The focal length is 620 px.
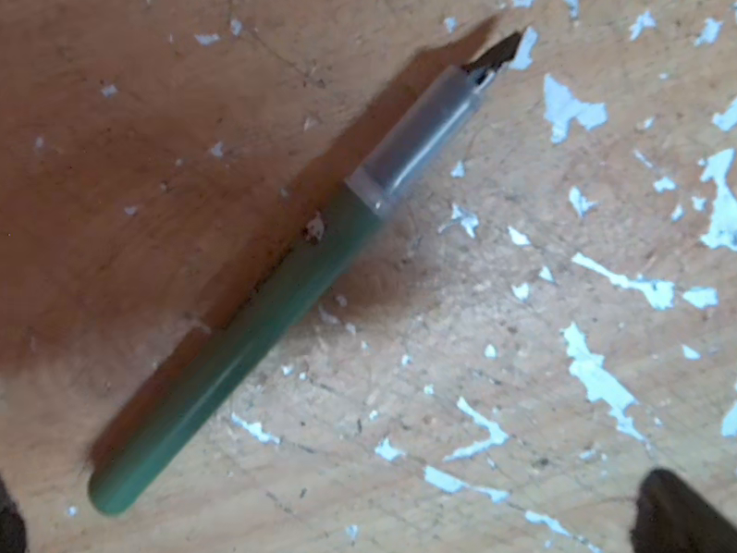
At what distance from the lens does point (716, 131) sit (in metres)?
0.147

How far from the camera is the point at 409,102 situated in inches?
4.98

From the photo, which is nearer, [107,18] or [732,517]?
[107,18]

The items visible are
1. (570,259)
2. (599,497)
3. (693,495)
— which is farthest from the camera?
(599,497)

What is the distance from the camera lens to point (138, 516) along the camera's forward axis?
0.144m

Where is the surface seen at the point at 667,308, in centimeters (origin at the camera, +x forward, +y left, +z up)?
(16.0, -7.1, -0.5)

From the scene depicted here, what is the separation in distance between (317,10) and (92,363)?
0.081 metres

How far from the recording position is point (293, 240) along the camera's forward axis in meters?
0.128

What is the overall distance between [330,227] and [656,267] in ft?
0.268

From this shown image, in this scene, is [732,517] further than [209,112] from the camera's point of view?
Yes

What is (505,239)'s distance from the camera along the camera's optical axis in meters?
0.143

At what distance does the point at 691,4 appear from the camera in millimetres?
134

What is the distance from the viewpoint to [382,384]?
148 millimetres

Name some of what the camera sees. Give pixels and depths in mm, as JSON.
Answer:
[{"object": "green pen", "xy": [260, 307], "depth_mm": 125}]

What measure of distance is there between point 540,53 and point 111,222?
0.310ft

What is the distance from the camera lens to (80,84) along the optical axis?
0.356 ft

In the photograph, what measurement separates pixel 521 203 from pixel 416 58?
0.039 metres

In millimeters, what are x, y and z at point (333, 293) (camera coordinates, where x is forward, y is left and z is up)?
(137, 8, -2)
